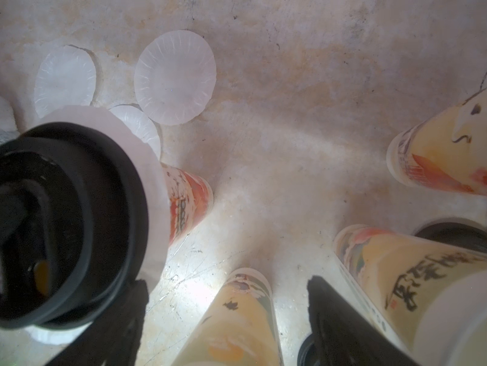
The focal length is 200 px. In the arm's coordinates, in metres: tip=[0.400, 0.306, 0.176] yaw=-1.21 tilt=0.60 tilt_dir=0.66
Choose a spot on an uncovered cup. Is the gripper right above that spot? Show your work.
Uncovered cup: pixel (240, 317)
Going straight down, the gripper lands at: (252, 238)
Gap right in the image ≈ 0.000 m
Gap up in the image ≈ -0.035 m
Image right, in the arm's axes = (cos(yaw), sin(yaw)) = (cos(-1.21), sin(-1.21)) = (0.353, -0.936)
Image up, in the arm's axes = (-sin(yaw), cos(yaw)) = (0.936, 0.353)
Move = gap right × image right + gap up × image up = 0.000 × (0.353, -0.936) + (-0.035) × (0.936, 0.353) = (-0.033, -0.012) m
Target = tip + move = (0.400, 0.306) + (-0.033, -0.012) = (0.367, 0.294) m
Length of the move = √((-0.033)² + (-0.012)²) = 0.035 m
Lined up (within 0.02 m)? 0.035 ≥ 0.02, so no
